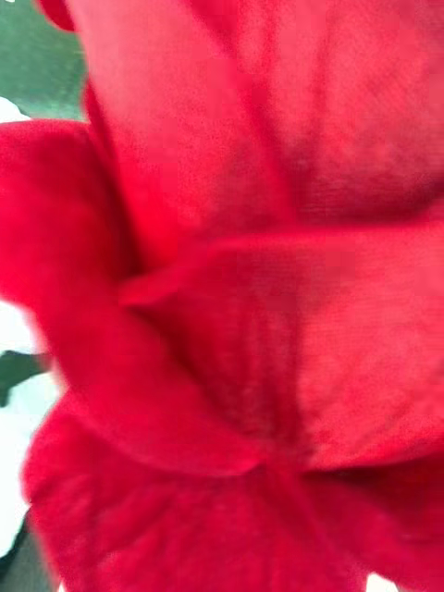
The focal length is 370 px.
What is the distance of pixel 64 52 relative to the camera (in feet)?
0.24

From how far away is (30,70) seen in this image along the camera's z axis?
0.242 ft

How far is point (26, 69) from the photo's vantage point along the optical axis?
0.07 m

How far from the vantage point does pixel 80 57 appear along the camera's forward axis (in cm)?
7.3
